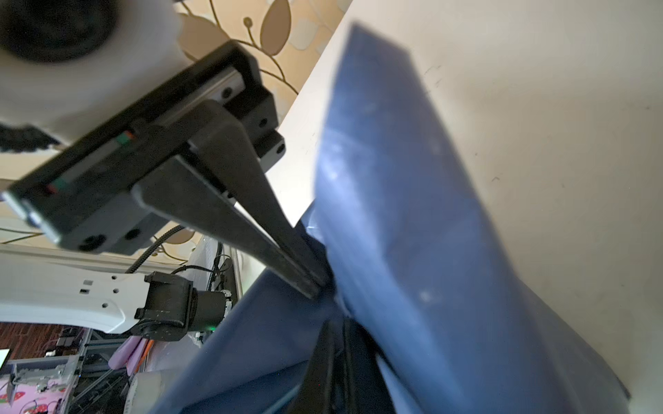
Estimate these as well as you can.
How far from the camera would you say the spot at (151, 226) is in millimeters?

Approximately 112 millimetres.

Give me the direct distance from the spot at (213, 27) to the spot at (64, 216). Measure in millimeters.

Approximately 540 millimetres.

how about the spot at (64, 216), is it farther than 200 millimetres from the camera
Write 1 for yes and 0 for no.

0

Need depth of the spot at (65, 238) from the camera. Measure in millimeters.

Approximately 79 millimetres.

